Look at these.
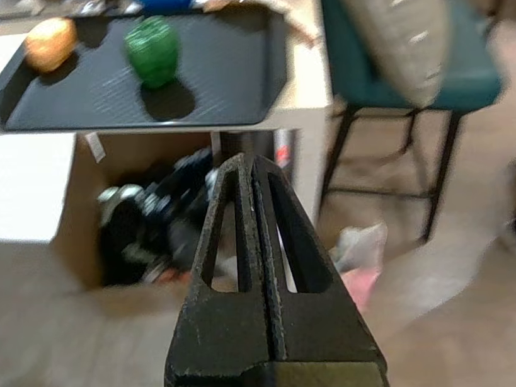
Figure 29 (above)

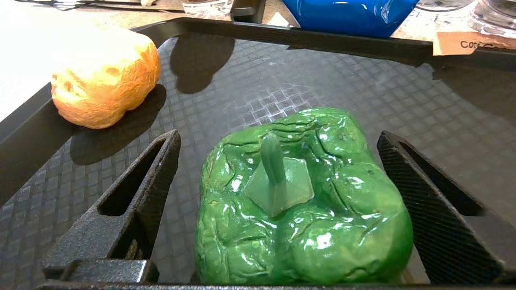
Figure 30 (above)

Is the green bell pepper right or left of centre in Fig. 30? Right.
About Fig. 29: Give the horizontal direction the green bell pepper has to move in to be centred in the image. Right.
